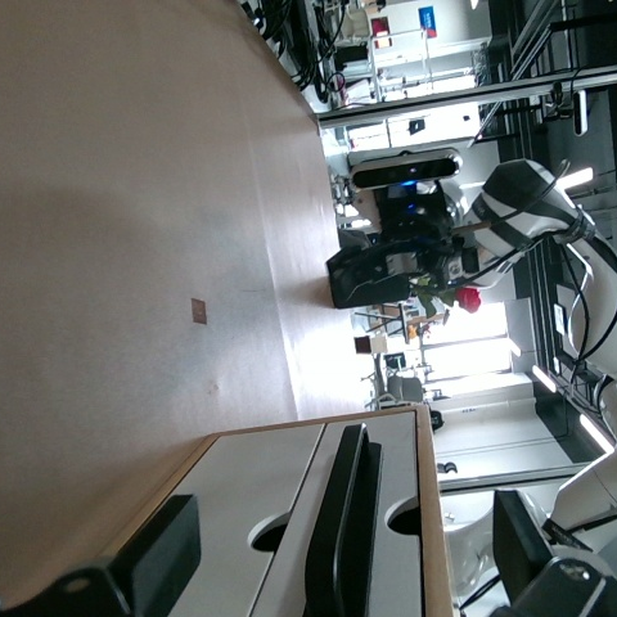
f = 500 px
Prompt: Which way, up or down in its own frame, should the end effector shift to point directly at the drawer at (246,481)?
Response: down

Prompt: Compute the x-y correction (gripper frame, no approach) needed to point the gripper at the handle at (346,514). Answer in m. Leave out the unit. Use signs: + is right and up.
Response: -0.007, -0.044

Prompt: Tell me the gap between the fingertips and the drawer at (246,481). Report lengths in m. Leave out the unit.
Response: 0.219

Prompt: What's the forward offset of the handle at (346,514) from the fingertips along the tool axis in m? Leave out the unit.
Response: 0.079

